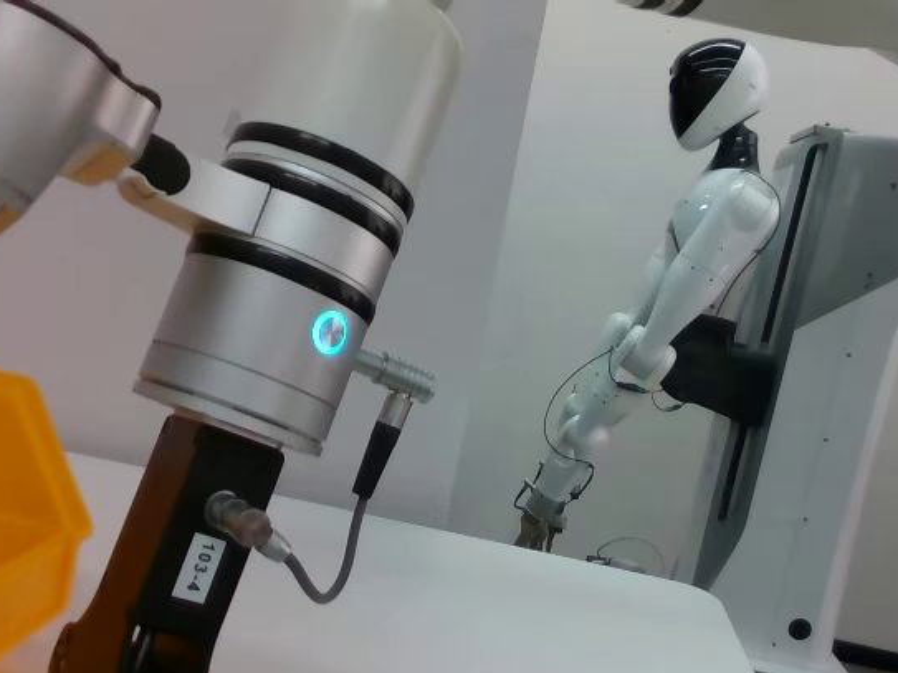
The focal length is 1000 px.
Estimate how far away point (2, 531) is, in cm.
43.4
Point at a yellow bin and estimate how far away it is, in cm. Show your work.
Pixel: (19, 511)
Edge pixels: (20, 376), (20, 640)
Span in the image = 640 - 376 = 264 px
Real span ≈ 11.0 cm
Depth = focal length · real span / span in the image = 1000 · 11.0 / 264 = 41.7 cm
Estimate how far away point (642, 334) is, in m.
1.855
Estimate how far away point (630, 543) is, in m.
2.533
